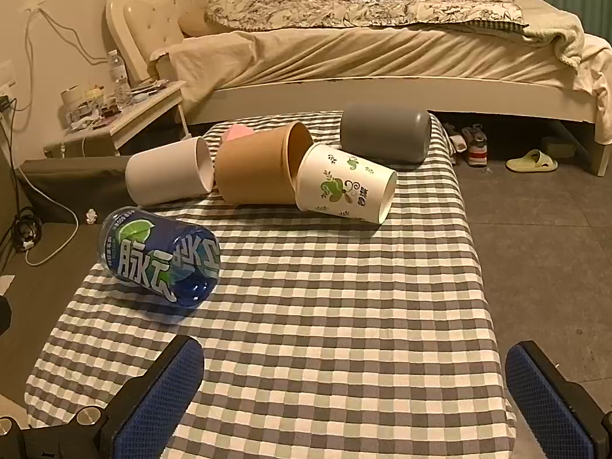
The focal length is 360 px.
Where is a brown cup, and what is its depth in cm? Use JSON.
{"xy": [256, 167], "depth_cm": 34.0}
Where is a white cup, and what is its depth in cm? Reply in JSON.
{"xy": [338, 183], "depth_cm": 32.5}
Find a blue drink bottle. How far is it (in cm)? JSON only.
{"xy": [171, 257], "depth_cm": 24.4}
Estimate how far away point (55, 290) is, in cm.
58.0
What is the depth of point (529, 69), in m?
1.168
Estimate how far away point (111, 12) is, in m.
1.027
